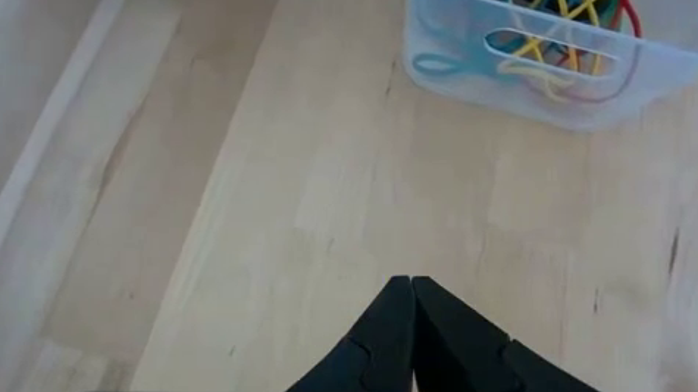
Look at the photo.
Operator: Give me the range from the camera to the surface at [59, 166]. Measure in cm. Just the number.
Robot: 23.6
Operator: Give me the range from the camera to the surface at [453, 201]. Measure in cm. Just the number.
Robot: 24.2
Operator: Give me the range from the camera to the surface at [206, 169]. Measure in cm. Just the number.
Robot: 24.0
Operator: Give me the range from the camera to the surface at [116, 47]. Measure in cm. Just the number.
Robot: 25.9
